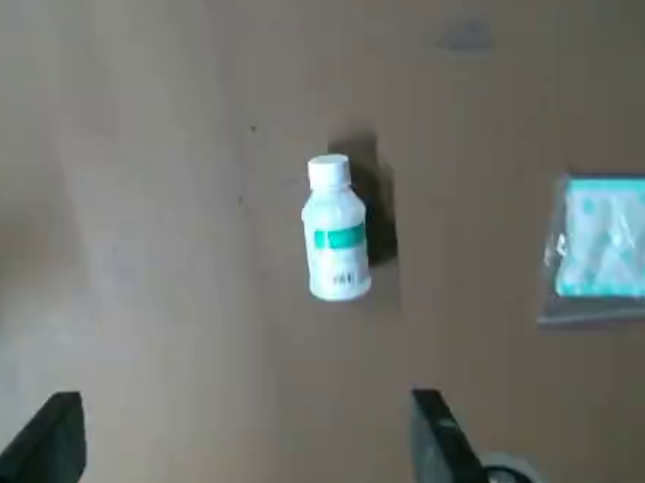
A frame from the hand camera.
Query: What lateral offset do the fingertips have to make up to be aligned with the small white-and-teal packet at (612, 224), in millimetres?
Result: 247 to the right
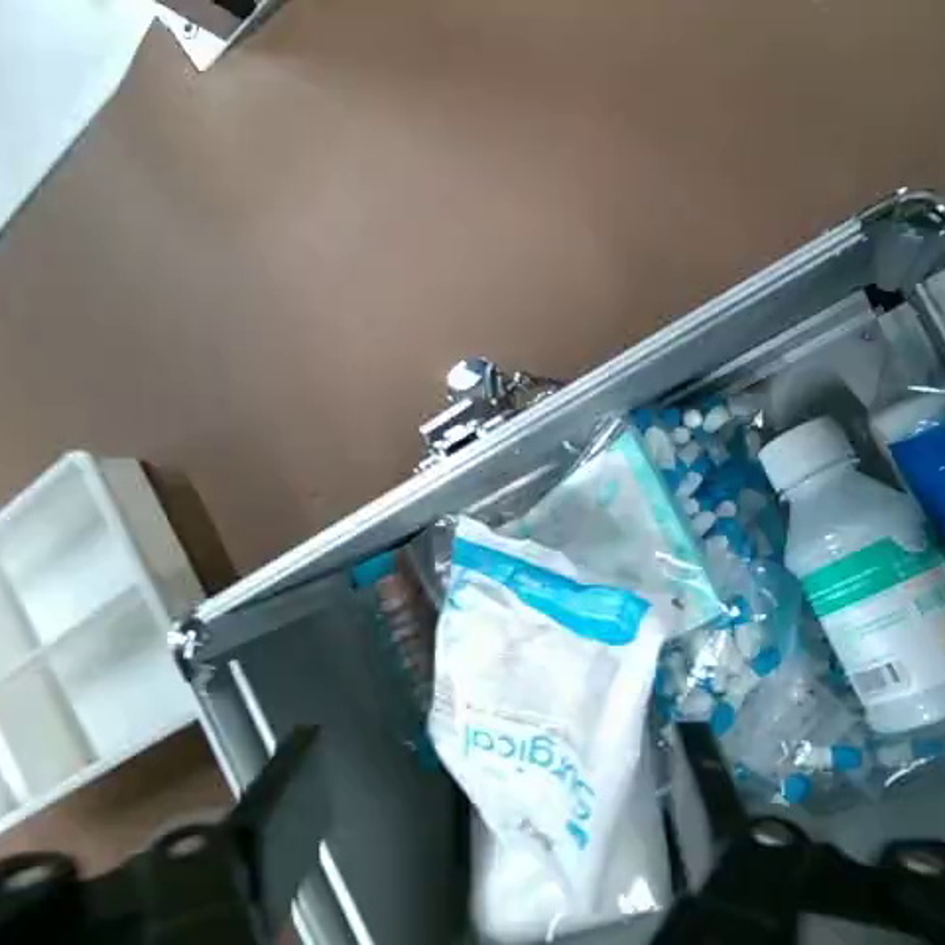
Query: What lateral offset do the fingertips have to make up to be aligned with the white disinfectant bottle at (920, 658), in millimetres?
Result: 117 to the right
